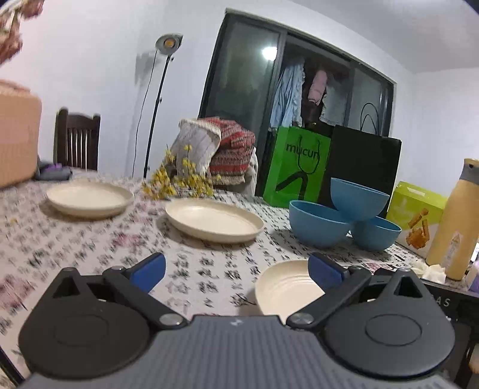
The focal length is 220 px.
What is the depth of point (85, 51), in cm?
71.1
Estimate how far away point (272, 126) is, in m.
2.792
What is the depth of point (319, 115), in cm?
295.5
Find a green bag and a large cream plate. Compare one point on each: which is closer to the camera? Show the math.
Green bag: pixel (300, 154), depth ≈ 71.2 cm
Large cream plate: pixel (212, 220), depth ≈ 47.3 cm
Compare the depths: 47.3 < 71.2
Closer to the camera: large cream plate
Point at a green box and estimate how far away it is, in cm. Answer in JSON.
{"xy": [416, 208], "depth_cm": 53.9}
